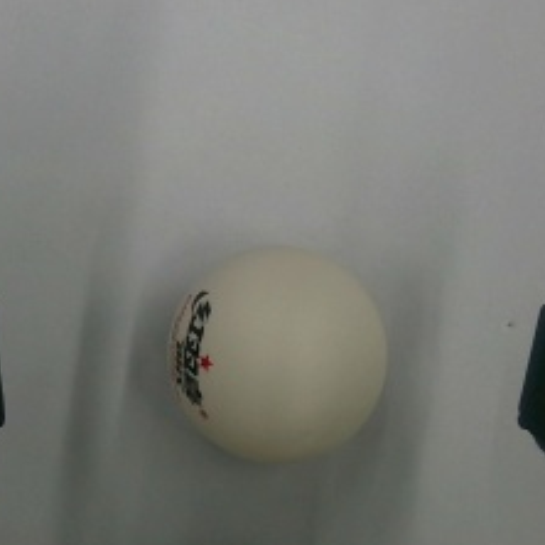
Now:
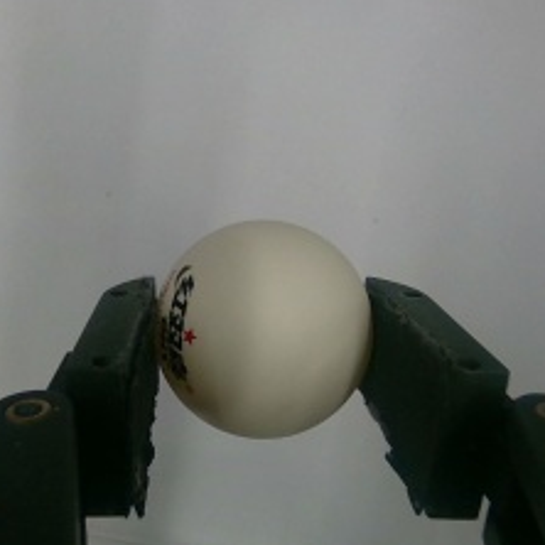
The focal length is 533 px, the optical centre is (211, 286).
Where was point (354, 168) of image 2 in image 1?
[471, 229]
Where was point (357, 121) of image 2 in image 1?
[476, 139]
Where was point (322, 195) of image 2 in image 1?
[408, 280]
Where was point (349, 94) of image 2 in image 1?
[461, 86]
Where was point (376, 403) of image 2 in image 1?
on the gripper
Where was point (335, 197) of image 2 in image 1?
[433, 286]
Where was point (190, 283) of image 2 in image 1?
on the gripper
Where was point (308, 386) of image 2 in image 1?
moved
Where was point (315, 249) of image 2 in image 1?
moved
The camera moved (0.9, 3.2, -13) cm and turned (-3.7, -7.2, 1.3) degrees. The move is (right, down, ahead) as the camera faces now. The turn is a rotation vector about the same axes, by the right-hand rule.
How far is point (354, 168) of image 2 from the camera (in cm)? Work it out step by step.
In image 1: (471, 229)
Lens distortion: small
With the camera's turn undone = (471, 229) rotated by (3.7, 7.2, -1.3) degrees = (561, 181)
Parallax in x = 561 - 354 = 207 px
Pixels from centre = 561 - 211 = 350 px
Depth = (focal length * move right - pixels from centre * move ahead) / parallax = (533 * 0.9 - 350 * (-13)) / 207 = (479.7 - (-4550)) / 207 = 5029.7 / 207 = 24.3 cm
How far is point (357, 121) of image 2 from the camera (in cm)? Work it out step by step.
In image 1: (476, 139)
Lens distortion: small
With the camera's turn undone = (476, 139) rotated by (3.7, 7.2, -1.3) degrees = (568, 81)
Parallax in x = 568 - 357 = 211 px
Pixels from centre = 568 - 211 = 357 px
Depth = (focal length * move right - pixels from centre * move ahead) / parallax = (533 * 0.9 - 357 * (-13)) / 211 = (479.7 - (-4641)) / 211 = 5120.7 / 211 = 24.3 cm
